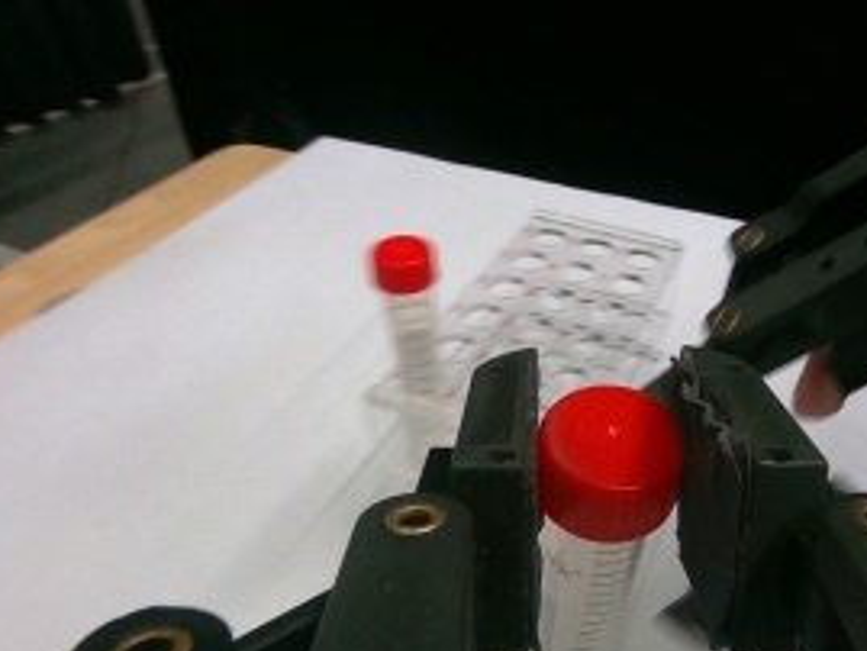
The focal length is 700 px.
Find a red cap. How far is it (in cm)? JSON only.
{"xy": [401, 256], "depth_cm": 22.0}
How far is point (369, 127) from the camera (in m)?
1.286
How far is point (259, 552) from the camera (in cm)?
28.6
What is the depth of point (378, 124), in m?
1.267
